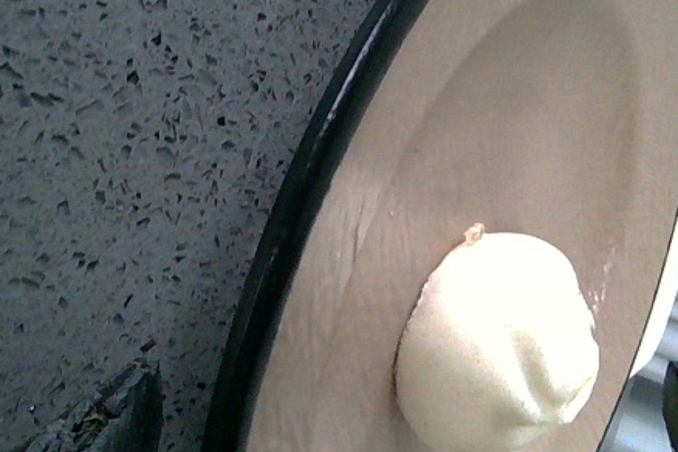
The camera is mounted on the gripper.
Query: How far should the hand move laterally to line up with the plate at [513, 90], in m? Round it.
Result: 0.03 to the right
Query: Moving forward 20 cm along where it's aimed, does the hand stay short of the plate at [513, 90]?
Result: No.
